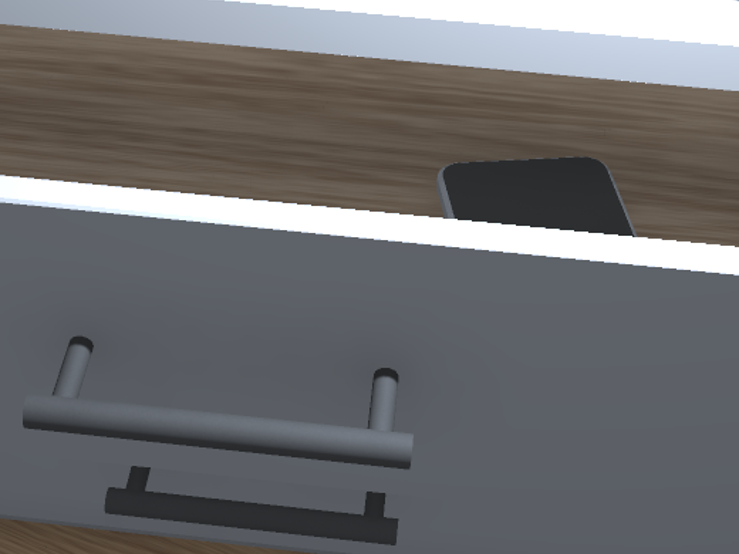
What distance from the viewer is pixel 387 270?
439 mm

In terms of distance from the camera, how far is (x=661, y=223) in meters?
0.621

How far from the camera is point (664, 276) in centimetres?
43.2

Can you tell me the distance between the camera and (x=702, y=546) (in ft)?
2.076

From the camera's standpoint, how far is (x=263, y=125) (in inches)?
25.49

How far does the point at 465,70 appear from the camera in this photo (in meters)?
0.619

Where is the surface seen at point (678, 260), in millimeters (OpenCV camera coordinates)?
(89, -5, 430)

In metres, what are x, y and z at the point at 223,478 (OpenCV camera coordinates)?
(-0.062, 0.086, 0.630)

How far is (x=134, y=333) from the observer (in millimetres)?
467

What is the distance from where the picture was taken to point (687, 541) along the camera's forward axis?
0.632m

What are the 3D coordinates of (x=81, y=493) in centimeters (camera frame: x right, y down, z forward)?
(-12.6, 9.5, 64.6)

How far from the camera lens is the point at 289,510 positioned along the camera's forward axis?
1.949 feet
